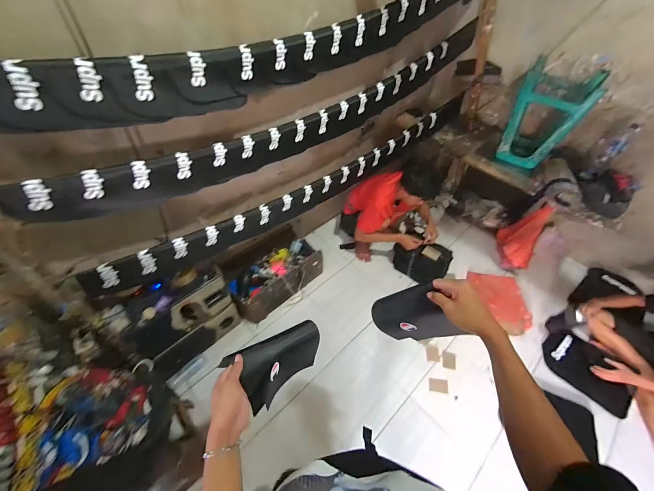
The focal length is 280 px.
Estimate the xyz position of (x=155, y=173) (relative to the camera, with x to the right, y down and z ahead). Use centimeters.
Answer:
(-67.0, -28.3, 111.2)

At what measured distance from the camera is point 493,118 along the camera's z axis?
73.56 inches

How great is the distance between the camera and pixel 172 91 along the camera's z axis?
870 mm

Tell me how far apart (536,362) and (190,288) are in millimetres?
1769

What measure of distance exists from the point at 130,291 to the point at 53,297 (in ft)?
0.77

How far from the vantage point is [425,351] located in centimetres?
151.2

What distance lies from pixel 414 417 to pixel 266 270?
1043 mm

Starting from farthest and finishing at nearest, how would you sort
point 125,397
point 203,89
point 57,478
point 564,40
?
point 564,40
point 203,89
point 125,397
point 57,478

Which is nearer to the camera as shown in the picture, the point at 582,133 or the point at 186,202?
the point at 186,202

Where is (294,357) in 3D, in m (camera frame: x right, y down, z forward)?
(-0.071, 0.242, 0.612)

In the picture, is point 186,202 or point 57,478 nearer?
point 57,478

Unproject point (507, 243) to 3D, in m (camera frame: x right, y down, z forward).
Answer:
(1.089, -0.014, 1.713)

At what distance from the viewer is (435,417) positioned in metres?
1.32

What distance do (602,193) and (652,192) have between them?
0.974 feet

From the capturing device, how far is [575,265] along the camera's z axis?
1822 mm

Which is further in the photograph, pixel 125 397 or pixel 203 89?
pixel 203 89

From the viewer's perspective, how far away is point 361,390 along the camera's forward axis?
4.547 feet

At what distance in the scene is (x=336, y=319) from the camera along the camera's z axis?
159.2 cm

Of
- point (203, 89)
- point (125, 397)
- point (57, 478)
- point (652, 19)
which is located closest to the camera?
point (57, 478)

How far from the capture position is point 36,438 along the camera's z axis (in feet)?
1.79

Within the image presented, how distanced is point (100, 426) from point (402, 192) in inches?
56.42

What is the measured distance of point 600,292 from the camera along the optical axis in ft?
5.66

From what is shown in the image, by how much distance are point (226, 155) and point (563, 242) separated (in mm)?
2161
